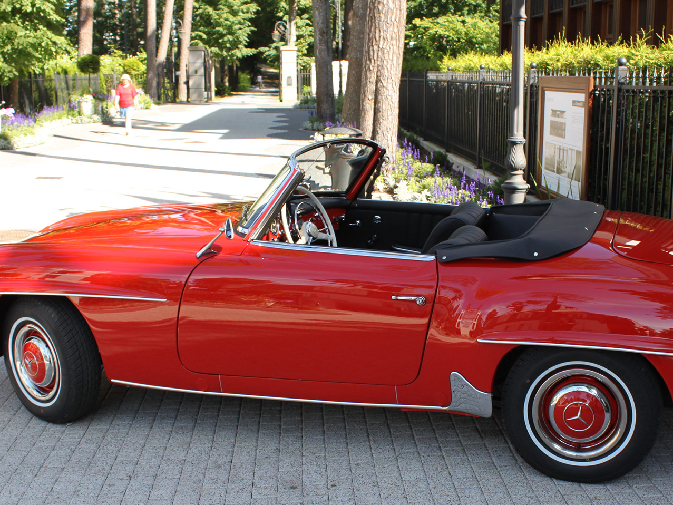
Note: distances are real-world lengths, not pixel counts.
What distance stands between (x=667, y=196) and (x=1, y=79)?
2075 centimetres

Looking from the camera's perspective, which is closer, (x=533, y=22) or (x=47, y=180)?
(x=47, y=180)

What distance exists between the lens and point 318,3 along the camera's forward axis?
82.8 feet

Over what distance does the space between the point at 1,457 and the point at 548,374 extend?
2658mm

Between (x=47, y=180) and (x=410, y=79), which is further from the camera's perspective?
(x=410, y=79)

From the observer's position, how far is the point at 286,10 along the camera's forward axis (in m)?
62.8

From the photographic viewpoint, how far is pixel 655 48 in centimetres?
911

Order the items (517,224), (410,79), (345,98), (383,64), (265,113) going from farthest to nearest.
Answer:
(265,113) → (410,79) → (345,98) → (383,64) → (517,224)

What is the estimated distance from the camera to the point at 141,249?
4.36 m

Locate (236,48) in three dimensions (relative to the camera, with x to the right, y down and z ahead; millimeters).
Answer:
(-6997, -14394, 60165)

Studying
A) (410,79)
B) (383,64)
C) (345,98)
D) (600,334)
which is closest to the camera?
(600,334)

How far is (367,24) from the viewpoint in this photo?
46.1ft

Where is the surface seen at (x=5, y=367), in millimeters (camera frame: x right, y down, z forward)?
(-2146, 749, 5568)

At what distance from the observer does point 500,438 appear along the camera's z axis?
4229 mm

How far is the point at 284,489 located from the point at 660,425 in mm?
1716

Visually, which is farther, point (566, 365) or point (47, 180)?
point (47, 180)

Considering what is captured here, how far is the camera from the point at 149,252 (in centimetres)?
432

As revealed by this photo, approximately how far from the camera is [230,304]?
401 cm

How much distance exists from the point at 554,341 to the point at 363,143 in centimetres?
205

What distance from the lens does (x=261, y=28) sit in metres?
72.9

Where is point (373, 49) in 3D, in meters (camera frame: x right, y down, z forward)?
(0.62, -3.37, 14.00)

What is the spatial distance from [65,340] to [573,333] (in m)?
2.50

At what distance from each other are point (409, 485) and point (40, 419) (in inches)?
82.3
